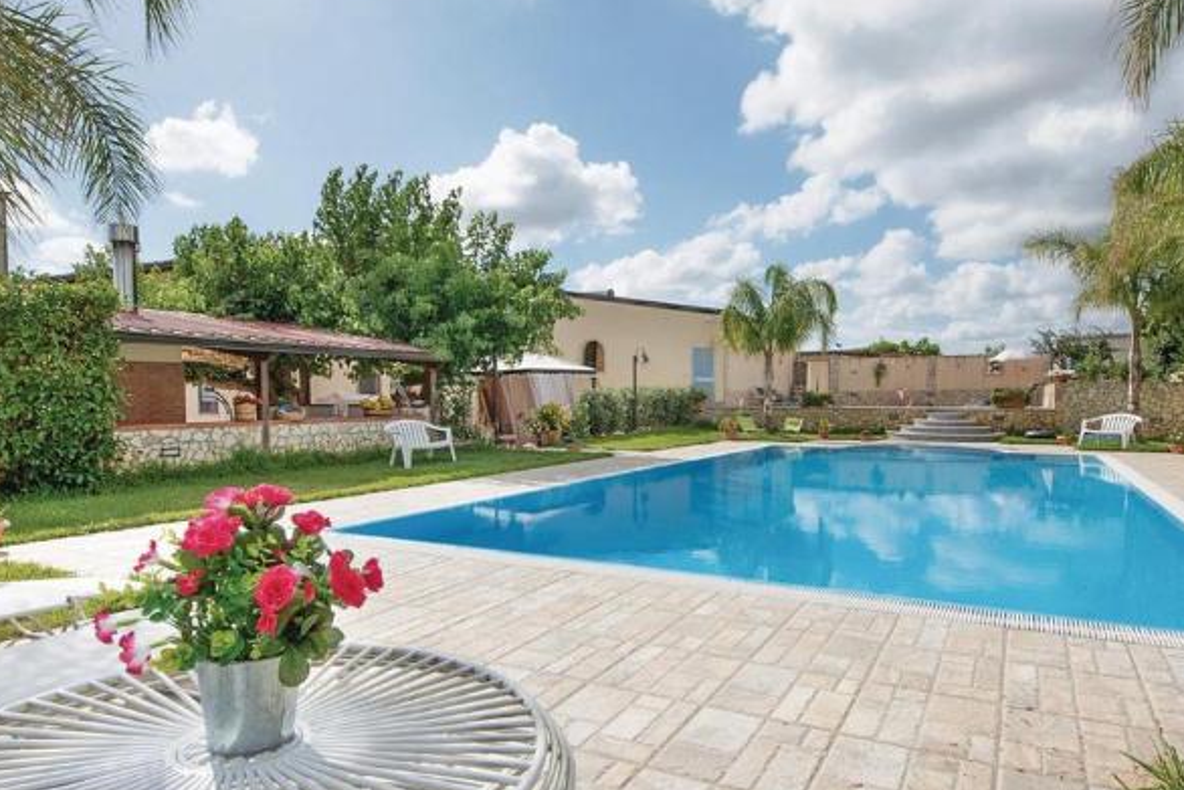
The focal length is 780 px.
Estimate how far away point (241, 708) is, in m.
1.529
